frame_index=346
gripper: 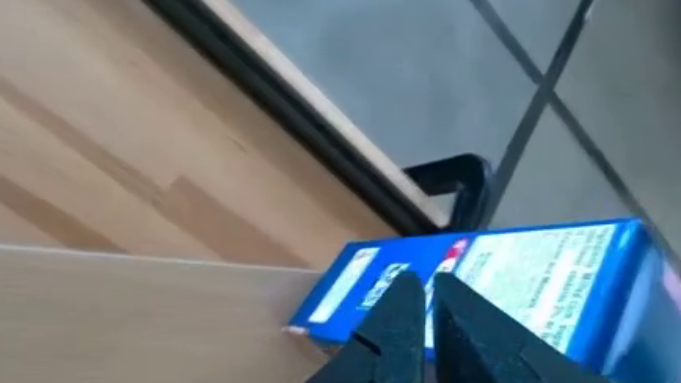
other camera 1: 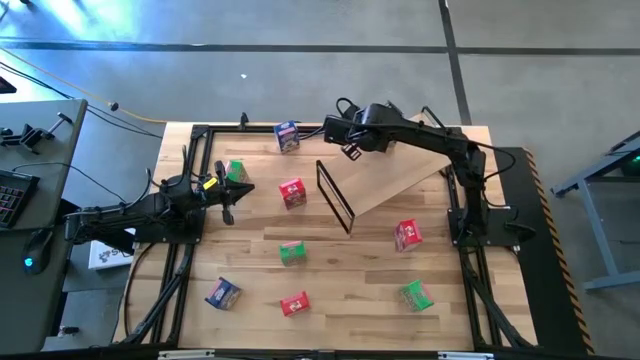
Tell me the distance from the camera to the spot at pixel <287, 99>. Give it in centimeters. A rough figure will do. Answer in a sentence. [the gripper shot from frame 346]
It's about 35 centimetres away.
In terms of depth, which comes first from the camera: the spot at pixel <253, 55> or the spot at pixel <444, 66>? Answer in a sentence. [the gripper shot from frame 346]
The spot at pixel <253, 55> is nearer the lens.
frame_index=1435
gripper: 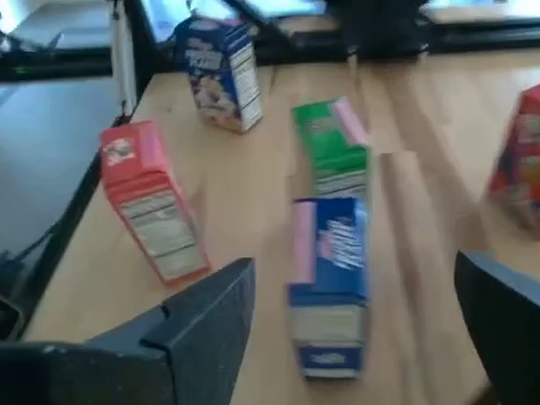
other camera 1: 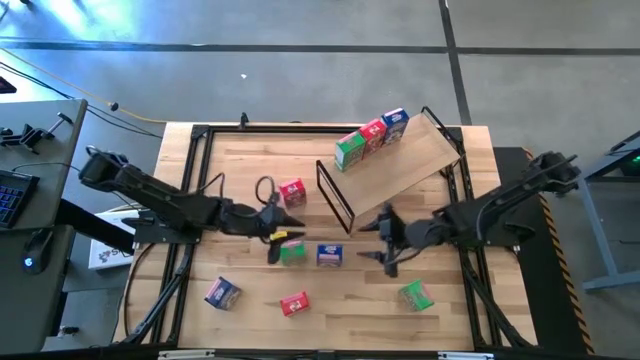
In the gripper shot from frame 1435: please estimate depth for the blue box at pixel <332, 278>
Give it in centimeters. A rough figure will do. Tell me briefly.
19 centimetres from the camera.
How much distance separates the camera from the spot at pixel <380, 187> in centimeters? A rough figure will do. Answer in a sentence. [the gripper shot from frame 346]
The spot at pixel <380, 187> sits about 39 centimetres away.
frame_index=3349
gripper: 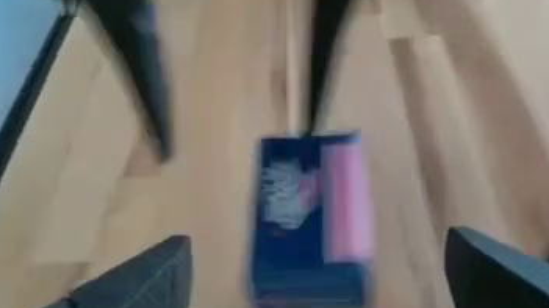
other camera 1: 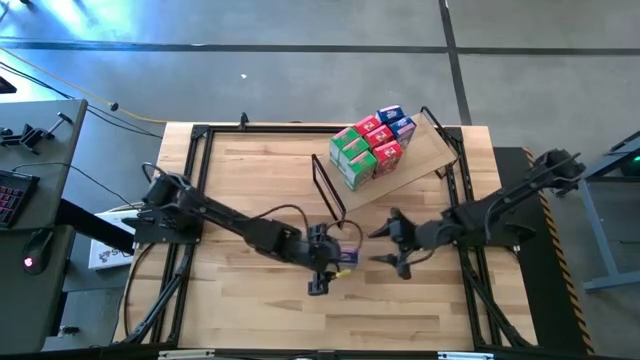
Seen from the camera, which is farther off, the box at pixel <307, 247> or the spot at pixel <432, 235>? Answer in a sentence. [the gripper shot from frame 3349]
The spot at pixel <432, 235> is the farther one.
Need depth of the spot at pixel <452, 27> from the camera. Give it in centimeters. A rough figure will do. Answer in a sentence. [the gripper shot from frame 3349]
It's roughly 44 centimetres from the lens.
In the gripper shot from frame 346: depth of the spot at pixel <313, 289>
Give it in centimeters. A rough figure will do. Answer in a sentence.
Its depth is about 19 centimetres.
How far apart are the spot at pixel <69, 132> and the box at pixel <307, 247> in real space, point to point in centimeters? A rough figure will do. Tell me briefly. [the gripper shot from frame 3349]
About 31 centimetres.
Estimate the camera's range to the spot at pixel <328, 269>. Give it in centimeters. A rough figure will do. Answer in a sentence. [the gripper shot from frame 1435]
I'd estimate 20 centimetres.
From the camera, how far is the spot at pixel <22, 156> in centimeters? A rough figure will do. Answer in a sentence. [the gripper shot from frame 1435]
The camera is 52 centimetres from the spot at pixel <22, 156>.
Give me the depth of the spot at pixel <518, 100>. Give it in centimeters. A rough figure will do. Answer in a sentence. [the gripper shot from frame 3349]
Its depth is about 37 centimetres.
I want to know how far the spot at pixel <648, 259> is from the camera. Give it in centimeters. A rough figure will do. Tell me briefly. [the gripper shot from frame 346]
About 10 centimetres.
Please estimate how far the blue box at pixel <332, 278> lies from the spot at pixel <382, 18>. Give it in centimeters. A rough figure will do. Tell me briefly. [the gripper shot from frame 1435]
Just about 47 centimetres.
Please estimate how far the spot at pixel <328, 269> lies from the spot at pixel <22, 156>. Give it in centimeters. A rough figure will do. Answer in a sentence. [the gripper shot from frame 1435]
They're about 47 centimetres apart.
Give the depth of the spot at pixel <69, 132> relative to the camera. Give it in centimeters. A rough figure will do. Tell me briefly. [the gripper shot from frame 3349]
Looks like 42 centimetres.
